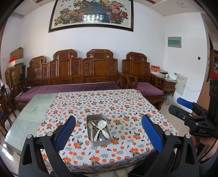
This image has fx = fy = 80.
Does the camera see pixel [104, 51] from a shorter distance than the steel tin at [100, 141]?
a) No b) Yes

a

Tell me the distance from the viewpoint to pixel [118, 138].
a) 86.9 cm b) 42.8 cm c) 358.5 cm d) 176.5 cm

b

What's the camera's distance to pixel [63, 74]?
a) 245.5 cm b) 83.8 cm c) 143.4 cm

c

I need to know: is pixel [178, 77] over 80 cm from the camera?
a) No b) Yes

b

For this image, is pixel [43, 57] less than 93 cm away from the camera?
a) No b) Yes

a

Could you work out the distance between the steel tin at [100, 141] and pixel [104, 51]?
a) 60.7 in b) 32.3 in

a

